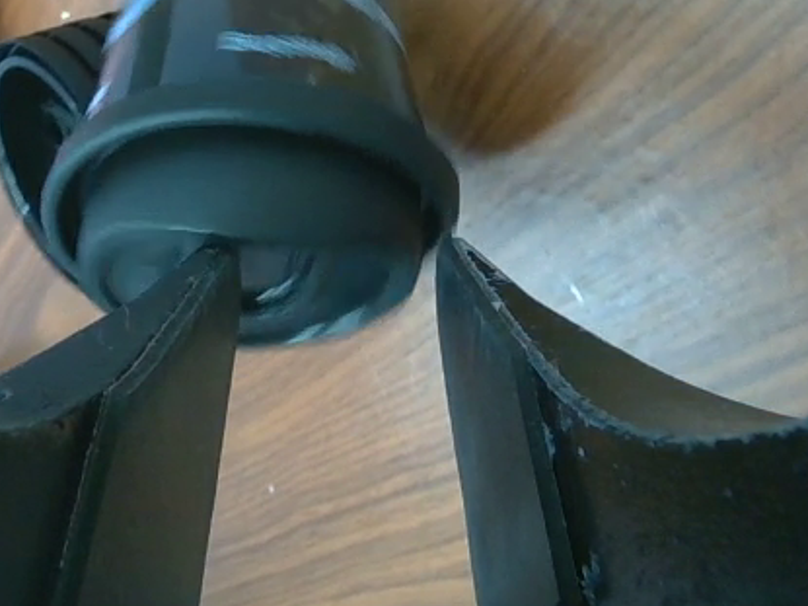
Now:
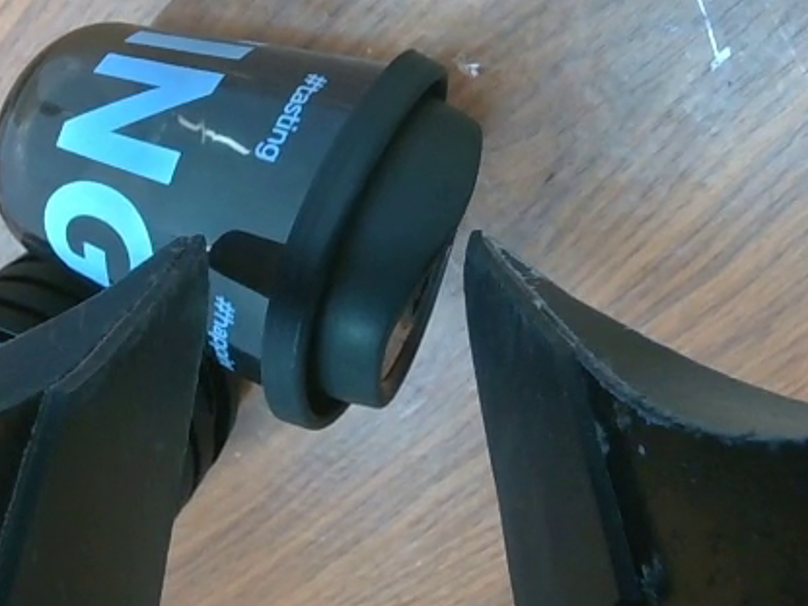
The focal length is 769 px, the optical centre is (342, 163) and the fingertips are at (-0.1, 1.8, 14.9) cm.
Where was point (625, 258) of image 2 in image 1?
[624, 60]
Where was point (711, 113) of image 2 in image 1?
out of view
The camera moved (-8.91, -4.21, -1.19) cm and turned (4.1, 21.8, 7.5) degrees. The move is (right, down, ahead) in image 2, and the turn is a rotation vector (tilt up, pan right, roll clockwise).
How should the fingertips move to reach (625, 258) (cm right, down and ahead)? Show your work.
Match in image 1: (624, 60)
Lens distortion: small
Corrected for the turn = (624, 60) rotated by (-4.1, -21.8, -7.5) degrees = (308, 105)
Disparity in x = 308 - 625 = -317 px
Pixels from centre = 308 - 342 = -34 px
Depth = (focal length · move right - pixels from centre · move ahead) / disparity = (769 · (-8.91) - (-34) · (-1.19)) / (-317) = (-6851.79 - 40.46) / (-317) = -6892.25 / (-317) = 21.7 cm
Right of the camera = (x - centre x) · depth / focal length = (625 - 342) · 21.7 / 769 = 8.0 cm
Down from the camera = (y - centre y) · depth / focal length = (258 - 163) · 21.7 / 769 = 2.7 cm
Offset = (right, down, depth) - fingertips = (8.0, 2.7, 21.7) - (-0.1, 1.8, 14.9) = (8.1, 0.9, 6.8) cm
Between the fingers? no
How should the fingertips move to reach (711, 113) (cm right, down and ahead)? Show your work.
Match in image 1: out of view, so can't triangulate
Depth by eye ≈ 20.1 cm
Right of the camera = (x - centre x) · depth / focal length = (711 - 342) · 20.1 / 769 = 9.6 cm
Down from the camera = (y - centre y) · depth / focal length = (113 - 163) · 20.1 / 769 = -1.3 cm
Offset = (right, down, depth) - fingertips = (9.6, -1.3, 20.1) - (-0.1, 1.8, 14.9) = (9.7, -3.1, 5.2) cm
Between the fingers? no
